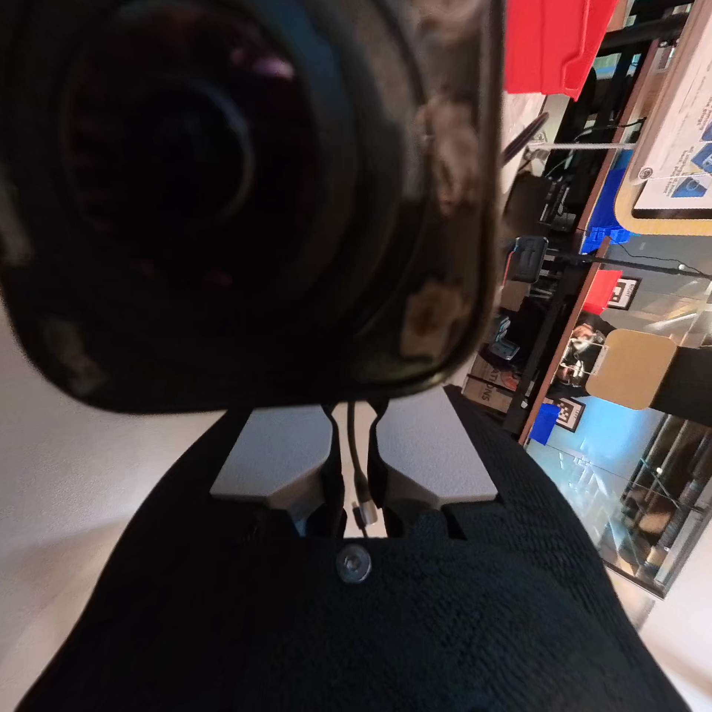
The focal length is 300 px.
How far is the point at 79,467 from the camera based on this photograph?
140 millimetres

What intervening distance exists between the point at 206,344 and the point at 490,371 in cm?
380.9

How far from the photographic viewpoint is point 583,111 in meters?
1.920

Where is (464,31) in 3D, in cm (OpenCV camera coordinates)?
(1.2, -3.7, 3.4)

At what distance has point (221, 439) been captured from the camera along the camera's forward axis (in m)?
0.078

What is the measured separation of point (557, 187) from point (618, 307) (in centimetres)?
218.1

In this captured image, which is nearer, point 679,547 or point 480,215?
point 480,215

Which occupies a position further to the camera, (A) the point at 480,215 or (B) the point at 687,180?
(B) the point at 687,180

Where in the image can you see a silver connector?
(364, 510)

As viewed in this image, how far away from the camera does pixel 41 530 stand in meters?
0.136

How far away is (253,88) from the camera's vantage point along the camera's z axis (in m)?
0.036

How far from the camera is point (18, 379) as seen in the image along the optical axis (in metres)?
0.114

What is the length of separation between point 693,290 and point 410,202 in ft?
14.044

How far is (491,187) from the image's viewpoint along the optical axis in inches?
1.50

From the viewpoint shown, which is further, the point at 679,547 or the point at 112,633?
the point at 679,547

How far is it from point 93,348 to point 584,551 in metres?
0.087

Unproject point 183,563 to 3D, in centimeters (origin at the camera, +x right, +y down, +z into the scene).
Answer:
(-3.1, 3.7, 5.4)

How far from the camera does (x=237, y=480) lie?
6.8 cm
